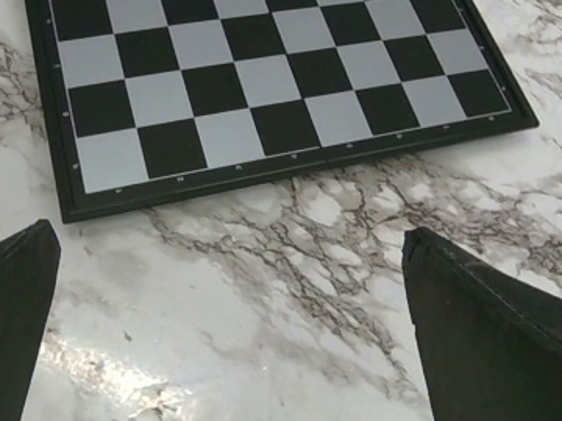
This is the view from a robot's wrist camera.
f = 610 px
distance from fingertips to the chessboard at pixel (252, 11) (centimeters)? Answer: 29.8 centimetres
